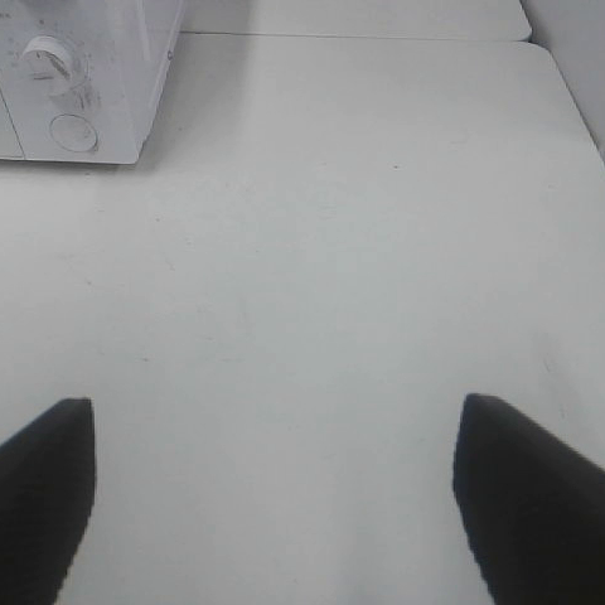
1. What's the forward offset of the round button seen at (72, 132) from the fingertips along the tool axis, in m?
0.408 m
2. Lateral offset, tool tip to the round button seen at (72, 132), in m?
0.152 m to the left
